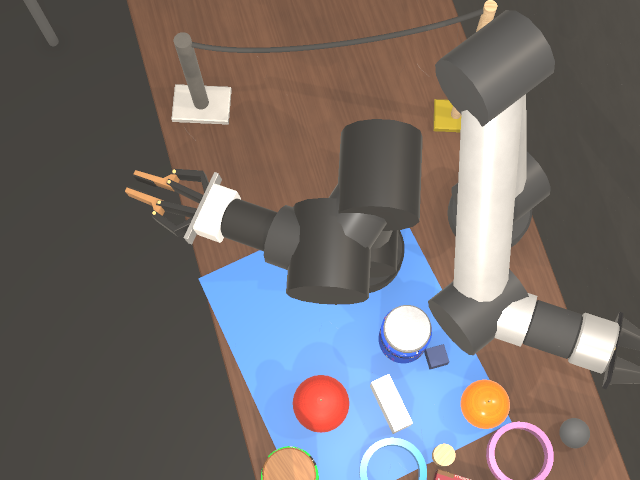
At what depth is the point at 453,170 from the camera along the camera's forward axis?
154.0cm

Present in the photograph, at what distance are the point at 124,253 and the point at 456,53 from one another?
4.988 feet

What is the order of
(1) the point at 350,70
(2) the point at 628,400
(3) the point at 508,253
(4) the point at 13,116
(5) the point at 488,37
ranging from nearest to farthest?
1. (5) the point at 488,37
2. (3) the point at 508,253
3. (1) the point at 350,70
4. (2) the point at 628,400
5. (4) the point at 13,116

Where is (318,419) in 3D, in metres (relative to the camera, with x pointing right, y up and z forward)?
(-0.002, -0.251, 1.366)

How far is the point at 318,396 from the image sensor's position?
136.8 cm

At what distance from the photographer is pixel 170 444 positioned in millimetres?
2353

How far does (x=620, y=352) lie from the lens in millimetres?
1974

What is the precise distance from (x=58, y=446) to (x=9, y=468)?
0.410ft

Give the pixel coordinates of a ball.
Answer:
(574,433)

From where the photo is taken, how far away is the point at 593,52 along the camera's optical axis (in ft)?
5.528

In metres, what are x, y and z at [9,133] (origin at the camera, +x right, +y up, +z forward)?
(-0.818, 0.280, 2.575)

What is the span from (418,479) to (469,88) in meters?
0.584

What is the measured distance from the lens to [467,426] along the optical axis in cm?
143.0

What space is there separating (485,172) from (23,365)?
1576mm

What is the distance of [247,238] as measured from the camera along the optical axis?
3.870ft

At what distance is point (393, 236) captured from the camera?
4.487 feet

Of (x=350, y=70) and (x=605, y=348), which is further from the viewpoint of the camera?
(x=350, y=70)

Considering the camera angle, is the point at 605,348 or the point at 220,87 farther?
the point at 220,87
